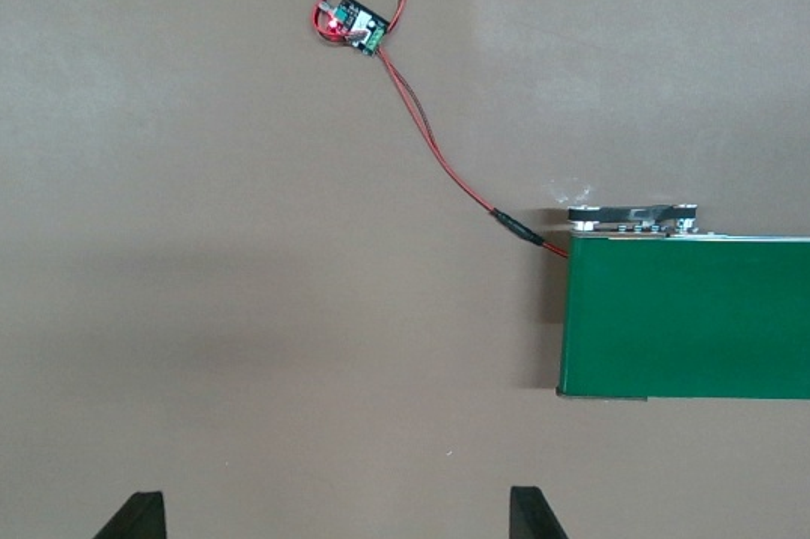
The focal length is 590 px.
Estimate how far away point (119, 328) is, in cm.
62.5
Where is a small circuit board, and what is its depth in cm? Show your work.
Position in the image: (362, 26)
Edges: (336, 10), (379, 40)
Size in pixels = sqrt((379 - 336)^2 + (40 - 10)^2) = 52 px
Real size ≈ 4.8 cm
Distance = focal length * real size / size in pixels = 590 * 4.8 / 52 = 54.5 cm
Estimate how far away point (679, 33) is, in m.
0.53
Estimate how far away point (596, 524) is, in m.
0.65
